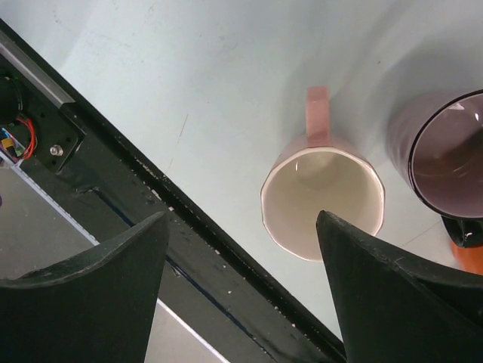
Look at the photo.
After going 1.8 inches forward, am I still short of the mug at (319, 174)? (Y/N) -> Y
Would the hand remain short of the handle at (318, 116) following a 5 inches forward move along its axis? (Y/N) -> N
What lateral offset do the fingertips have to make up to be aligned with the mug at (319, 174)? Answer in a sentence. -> The horizontal offset in the image from the tool tip to the mug at (319, 174) is 3.0 inches right.
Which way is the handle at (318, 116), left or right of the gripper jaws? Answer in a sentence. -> To bring the tool in line with the handle at (318, 116), nudge it right.
